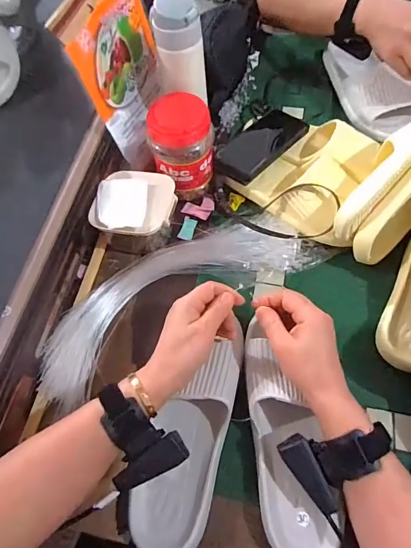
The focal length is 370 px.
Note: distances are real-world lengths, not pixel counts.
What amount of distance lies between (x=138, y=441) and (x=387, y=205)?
1.316ft

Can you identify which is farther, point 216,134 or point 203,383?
point 216,134

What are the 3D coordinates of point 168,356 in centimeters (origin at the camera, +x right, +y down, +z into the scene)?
(-3.7, 8.1, 36.7)

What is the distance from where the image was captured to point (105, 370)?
47.3 cm

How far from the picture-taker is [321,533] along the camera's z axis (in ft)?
1.208

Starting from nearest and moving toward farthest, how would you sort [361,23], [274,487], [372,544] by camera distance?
[372,544]
[274,487]
[361,23]

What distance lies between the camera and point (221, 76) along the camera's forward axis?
63.3 centimetres

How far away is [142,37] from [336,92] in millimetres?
368

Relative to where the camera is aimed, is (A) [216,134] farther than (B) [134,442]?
Yes

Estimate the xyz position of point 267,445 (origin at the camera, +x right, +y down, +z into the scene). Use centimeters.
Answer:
(6.7, 18.8, 40.7)

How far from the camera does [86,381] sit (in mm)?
464

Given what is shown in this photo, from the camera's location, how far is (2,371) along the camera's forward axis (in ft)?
1.301

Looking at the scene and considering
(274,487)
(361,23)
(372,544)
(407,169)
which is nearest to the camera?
(372,544)

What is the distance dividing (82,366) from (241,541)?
0.265 meters

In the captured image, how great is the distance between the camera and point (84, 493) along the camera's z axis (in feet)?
1.123

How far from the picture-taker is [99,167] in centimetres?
54.5

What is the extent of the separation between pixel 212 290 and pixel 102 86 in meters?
0.322

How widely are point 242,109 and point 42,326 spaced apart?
1.630 ft

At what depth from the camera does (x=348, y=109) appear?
25.83 inches

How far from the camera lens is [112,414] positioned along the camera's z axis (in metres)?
0.339

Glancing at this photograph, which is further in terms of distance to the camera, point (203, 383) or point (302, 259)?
point (302, 259)

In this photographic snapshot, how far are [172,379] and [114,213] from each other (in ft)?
0.835

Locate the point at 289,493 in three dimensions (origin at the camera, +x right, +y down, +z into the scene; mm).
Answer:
(88, 229, 387)
